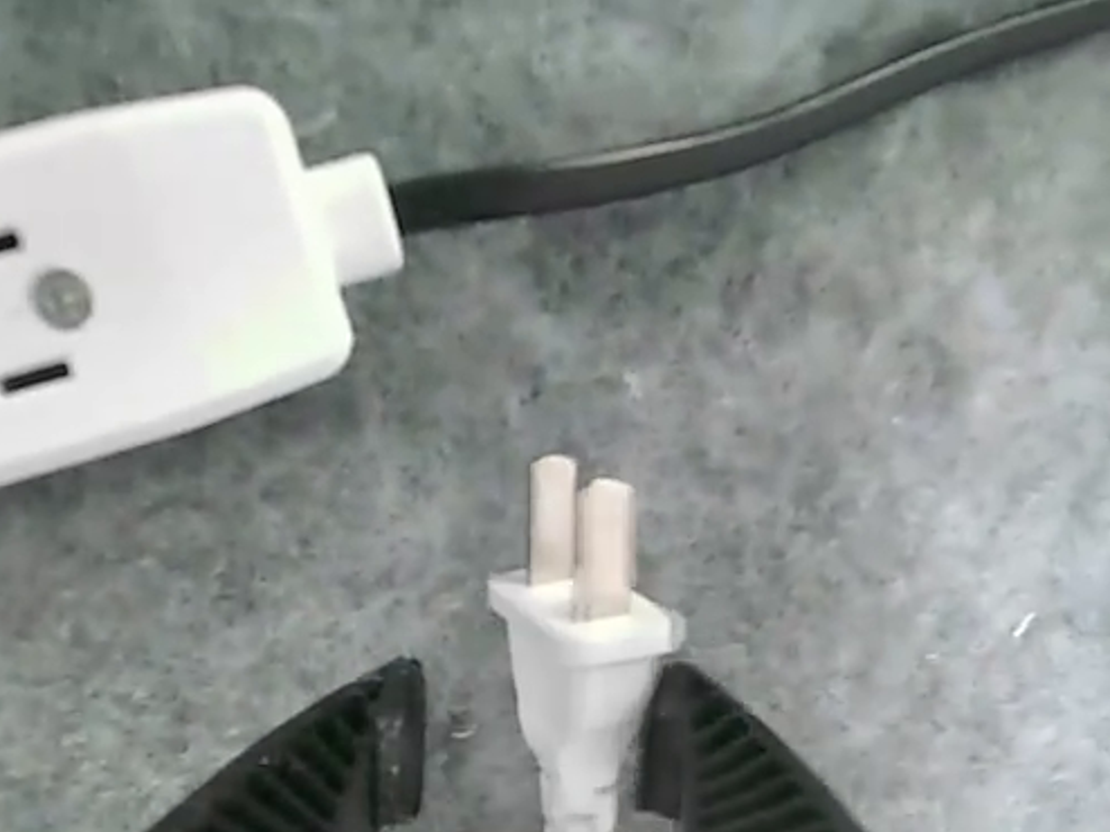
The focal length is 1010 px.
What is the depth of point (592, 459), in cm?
12.5
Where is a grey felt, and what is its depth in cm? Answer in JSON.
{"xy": [940, 444], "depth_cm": 13.3}
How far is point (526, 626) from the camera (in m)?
0.121
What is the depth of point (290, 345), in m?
0.098
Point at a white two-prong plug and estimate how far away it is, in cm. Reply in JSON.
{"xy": [583, 646], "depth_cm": 11.5}
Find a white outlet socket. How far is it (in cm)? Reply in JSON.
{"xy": [66, 288], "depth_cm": 9.3}
